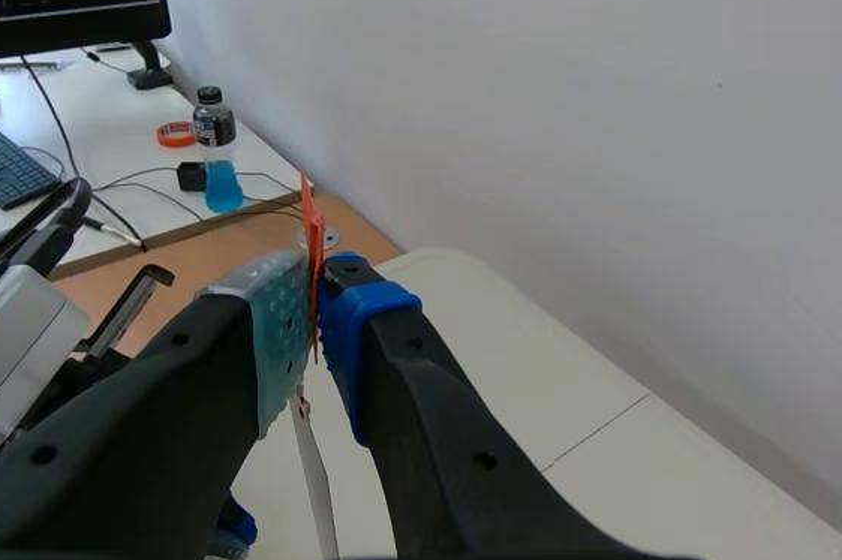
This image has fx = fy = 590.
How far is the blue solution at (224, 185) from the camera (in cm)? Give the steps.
Real span ≈ 9.3 cm
Opposite edges: (224, 160), (224, 211)
Apparent span = 211 - 160 = 51 px
Distance from the camera = focal length × real span / apparent span = 590 × 9.3 / 51 = 107.6 cm
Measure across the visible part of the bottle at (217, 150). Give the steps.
Real span ≈ 22.6 cm
Opposite edges: (210, 88), (224, 211)
Apparent span = √((224 - 210)² + (211 - 88)²) = 124 px
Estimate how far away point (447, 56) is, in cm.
76.3
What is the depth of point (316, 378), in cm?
50.3
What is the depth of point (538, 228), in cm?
73.5
